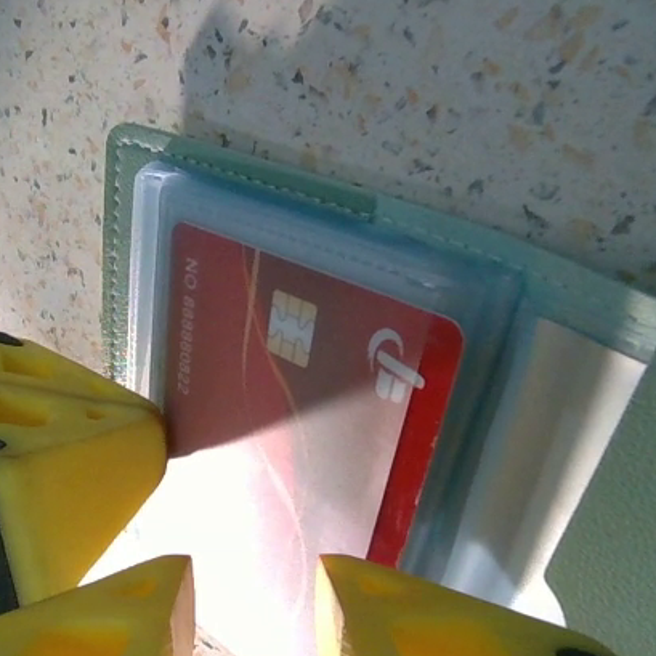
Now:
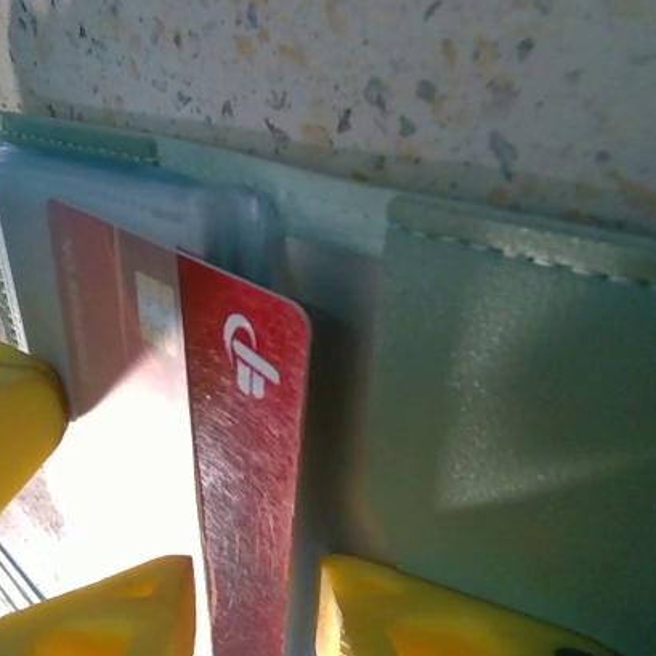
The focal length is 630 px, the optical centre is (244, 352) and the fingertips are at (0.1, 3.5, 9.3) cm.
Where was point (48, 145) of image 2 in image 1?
[228, 177]
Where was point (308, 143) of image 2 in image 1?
[571, 235]
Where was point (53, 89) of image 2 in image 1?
[235, 120]
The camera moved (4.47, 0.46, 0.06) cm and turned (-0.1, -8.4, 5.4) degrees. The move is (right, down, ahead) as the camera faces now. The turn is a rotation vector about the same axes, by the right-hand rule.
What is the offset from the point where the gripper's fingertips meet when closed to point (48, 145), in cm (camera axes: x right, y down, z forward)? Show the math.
Same point in image 1: (228, 177)
Lens distortion: small
Corrected for the turn = (228, 177) rotated by (0.1, 8.4, -5.4) degrees = (304, 173)
Disparity in x = 304 - 48 = 256 px
Pixels from centre = 304 - 244 = 60 px
Depth = (focal length × move right - pixels from centre × move ahead) / disparity = (630 × 4.47 - 60 × 0.06) / 256 = (2816.1 - 3.6) / 256 = 2812.5 / 256 = 11.0 cm
Right of the camera = (x - centre x) × depth / focal length = (48 - 244) × 11.0 / 630 = -3.4 cm
Down from the camera = (y - centre y) × depth / focal length = (145 - 352) × 11.0 / 630 = -3.6 cm
Offset = (right, down, depth) - fingertips = (-3.4, -3.6, 11.0) - (0.1, 3.5, 9.3) = (-3.5, -7.1, 1.7) cm
Between the fingers? no
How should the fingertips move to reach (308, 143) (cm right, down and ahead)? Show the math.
Same point in image 1: (571, 235)
Lens distortion: small
Corrected for the turn = (571, 235) rotated by (0.1, 8.4, -5.4) degrees = (685, 185)
Disparity in x = 685 - 308 = 377 px
Pixels from centre = 685 - 244 = 441 px
Depth = (focal length × move right - pixels from centre × move ahead) / disparity = (630 × 4.47 - 441 × 0.06) / 377 = (2816.1 - 26.46) / 377 = 2789.64 / 377 = 7.4 cm
Right of the camera = (x - centre x) × depth / focal length = (308 - 244) × 7.4 / 630 = 0.8 cm
Down from the camera = (y - centre y) × depth / focal length = (143 - 352) × 7.4 / 630 = -2.5 cm
Offset = (right, down, depth) - fingertips = (0.8, -2.5, 7.4) - (0.1, 3.5, 9.3) = (0.7, -6.0, -1.9) cm
Between the fingers? no
